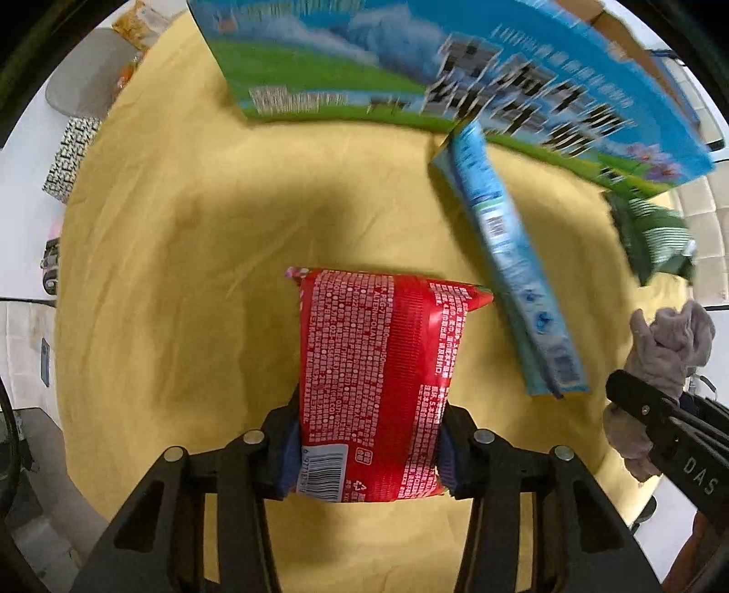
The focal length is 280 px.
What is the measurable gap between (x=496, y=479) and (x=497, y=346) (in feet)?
0.329

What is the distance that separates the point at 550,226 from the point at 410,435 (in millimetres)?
159

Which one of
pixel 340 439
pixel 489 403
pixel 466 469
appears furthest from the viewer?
pixel 489 403

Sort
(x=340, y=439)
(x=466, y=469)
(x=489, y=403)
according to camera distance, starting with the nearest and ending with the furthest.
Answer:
(x=466, y=469) → (x=340, y=439) → (x=489, y=403)

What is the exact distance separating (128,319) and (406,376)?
18.9 centimetres

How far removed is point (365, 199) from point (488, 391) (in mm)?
130

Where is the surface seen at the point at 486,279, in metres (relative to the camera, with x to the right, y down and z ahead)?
(0.070, -0.014, 0.151)

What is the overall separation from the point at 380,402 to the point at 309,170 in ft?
0.439

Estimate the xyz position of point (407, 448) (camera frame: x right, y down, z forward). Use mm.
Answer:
(14, 49, 86)

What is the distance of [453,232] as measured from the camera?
15.2 cm

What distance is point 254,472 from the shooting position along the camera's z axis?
62mm

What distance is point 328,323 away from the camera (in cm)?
8.6

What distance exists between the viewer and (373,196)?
0.152m

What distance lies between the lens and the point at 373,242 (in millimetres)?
150

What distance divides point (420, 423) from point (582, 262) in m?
0.164

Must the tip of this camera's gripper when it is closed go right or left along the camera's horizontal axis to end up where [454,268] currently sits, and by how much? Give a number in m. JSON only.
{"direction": "right", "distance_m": 0.050}

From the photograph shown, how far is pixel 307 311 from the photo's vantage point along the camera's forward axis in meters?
0.087

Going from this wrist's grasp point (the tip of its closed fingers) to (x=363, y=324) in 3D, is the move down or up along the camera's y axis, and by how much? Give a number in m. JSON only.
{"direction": "up", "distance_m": 0.028}

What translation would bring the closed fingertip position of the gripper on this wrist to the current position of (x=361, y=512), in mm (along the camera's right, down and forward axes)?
(-3, 93, 6)

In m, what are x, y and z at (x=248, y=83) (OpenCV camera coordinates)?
(-0.061, -0.114, 0.103)

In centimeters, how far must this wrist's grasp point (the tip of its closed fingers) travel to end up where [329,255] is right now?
6.6

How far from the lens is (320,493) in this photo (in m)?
0.087

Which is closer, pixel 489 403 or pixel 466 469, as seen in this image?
pixel 466 469

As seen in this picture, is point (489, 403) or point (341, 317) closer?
point (341, 317)

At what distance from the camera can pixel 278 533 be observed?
0.134m

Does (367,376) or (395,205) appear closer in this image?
(367,376)

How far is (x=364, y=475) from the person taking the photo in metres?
0.085
